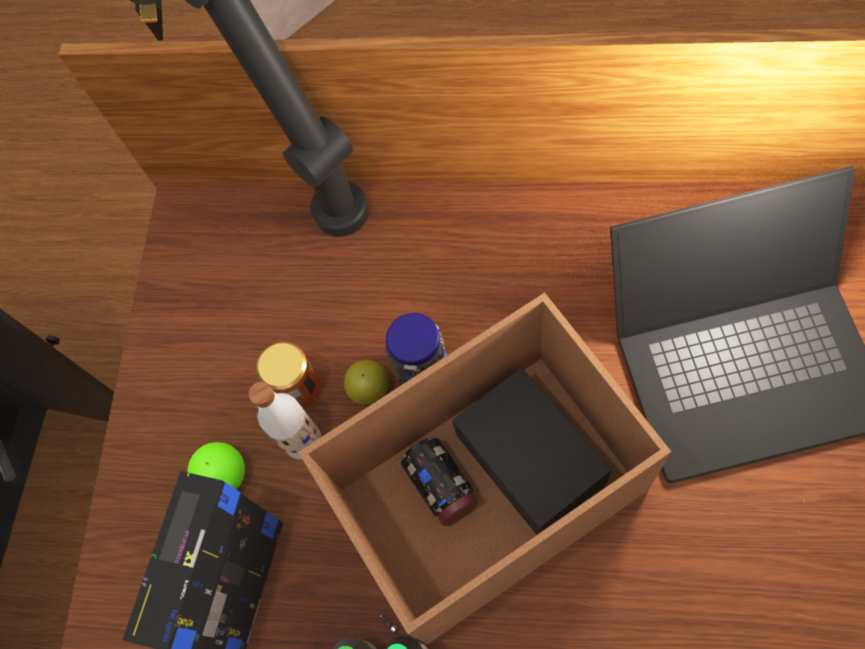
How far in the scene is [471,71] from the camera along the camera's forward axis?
1.229 metres

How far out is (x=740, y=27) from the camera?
98.25 inches

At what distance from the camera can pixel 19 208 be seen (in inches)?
98.63

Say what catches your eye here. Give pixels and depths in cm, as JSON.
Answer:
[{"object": "can", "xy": [289, 373], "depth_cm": 127.7}, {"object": "bottle", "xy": [283, 420], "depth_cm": 119.5}]

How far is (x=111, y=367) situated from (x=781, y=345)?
1.661 meters

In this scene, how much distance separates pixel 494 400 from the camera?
125.5 centimetres

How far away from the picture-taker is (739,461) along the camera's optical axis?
4.136 ft

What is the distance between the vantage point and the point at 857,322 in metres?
1.335

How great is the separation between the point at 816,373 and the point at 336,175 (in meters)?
0.774

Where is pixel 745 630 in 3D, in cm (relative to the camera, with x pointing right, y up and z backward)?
(42.0, -41.1, -118.6)

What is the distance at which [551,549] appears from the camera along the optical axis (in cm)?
115.8

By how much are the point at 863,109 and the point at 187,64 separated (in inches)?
37.85

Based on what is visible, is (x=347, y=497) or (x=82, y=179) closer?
(x=347, y=497)

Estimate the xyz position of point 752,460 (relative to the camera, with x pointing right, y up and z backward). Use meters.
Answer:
(0.456, -0.194, -1.260)

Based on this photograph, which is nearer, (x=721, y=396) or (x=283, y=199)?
(x=721, y=396)

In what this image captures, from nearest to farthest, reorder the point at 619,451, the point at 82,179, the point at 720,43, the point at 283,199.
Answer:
the point at 720,43 < the point at 619,451 < the point at 283,199 < the point at 82,179

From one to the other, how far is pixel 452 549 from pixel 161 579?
1.392ft

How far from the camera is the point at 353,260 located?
1.462 metres
